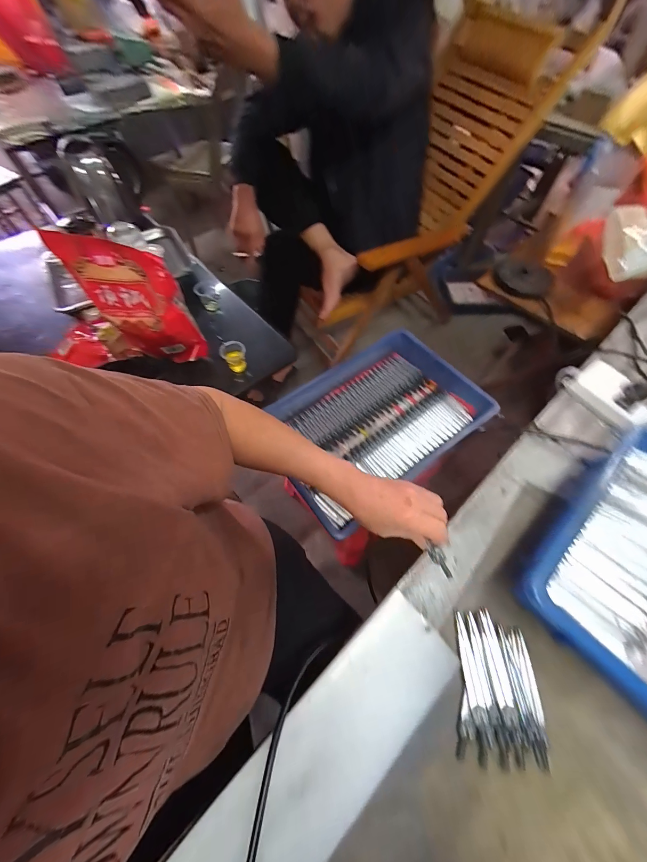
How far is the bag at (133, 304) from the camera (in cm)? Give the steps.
Edge pixels: (37, 230), (208, 356)
Physical size: about 40.2 cm
Size in the image = sqrt((208 - 37)^2 + (356 - 230)^2) = 212 px
Focal length: about 300 px
Depth = focal length * physical size / size in the image = 300 * 40.2 / 212 = 56.9 cm
